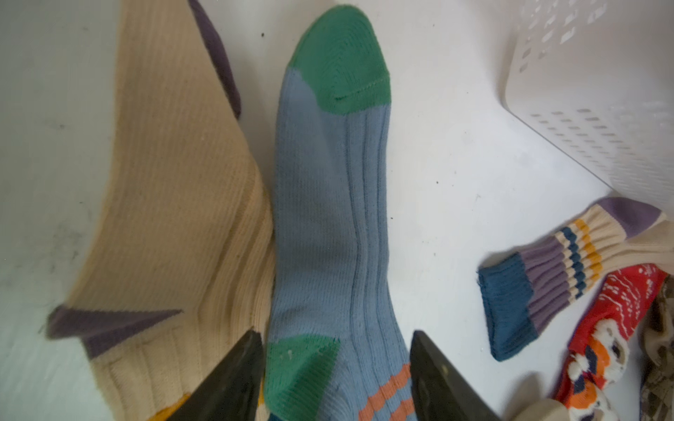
depth of the blue-grey sock at (328, 204) (millimetres) = 140
depth of the spot at (602, 300) (millimetres) = 241
depth of the spot at (487, 27) (millimetres) = 181
depth of the spot at (347, 256) (millimetres) = 145
depth of the spot at (317, 13) (millimetres) = 133
